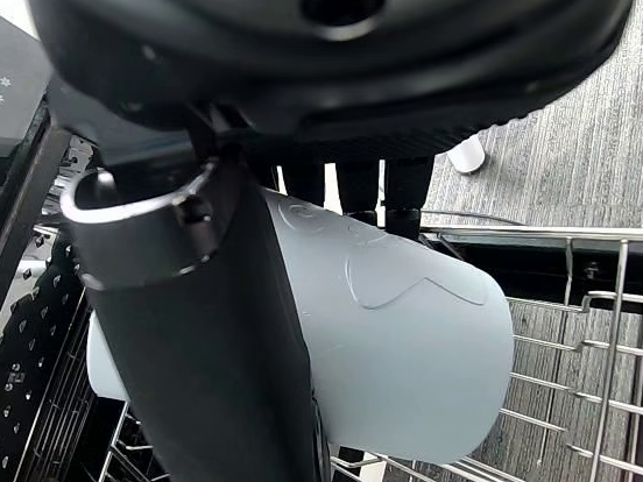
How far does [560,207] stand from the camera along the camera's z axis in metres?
0.597

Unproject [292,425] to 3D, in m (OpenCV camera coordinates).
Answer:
(-0.007, 0.043, 0.079)

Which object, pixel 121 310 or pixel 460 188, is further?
pixel 460 188

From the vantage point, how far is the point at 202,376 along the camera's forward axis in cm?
6.6

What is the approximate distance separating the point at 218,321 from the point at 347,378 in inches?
1.79

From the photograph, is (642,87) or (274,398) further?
(642,87)

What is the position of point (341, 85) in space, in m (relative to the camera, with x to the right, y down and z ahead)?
(0.003, -0.022, 0.051)

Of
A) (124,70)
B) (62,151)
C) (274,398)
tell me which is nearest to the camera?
(124,70)

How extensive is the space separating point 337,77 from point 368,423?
0.089m

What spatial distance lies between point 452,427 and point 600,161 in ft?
2.179

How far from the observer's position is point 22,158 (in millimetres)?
201

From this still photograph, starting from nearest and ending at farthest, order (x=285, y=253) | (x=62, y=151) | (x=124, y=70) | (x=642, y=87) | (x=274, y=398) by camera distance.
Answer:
(x=124, y=70)
(x=274, y=398)
(x=285, y=253)
(x=62, y=151)
(x=642, y=87)

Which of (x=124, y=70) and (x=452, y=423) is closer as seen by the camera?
(x=124, y=70)

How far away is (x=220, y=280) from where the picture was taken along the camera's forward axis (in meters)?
0.062

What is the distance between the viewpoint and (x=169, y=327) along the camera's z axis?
2.40 inches

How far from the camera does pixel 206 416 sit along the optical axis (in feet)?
0.226

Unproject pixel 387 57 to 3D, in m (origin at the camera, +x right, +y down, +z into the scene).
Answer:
(0.009, -0.024, 0.048)

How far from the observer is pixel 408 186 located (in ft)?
0.428

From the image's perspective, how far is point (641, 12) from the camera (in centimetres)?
64.2

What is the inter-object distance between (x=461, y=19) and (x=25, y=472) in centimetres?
62.6

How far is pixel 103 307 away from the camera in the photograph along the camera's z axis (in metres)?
0.059

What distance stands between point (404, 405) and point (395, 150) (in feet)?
0.231
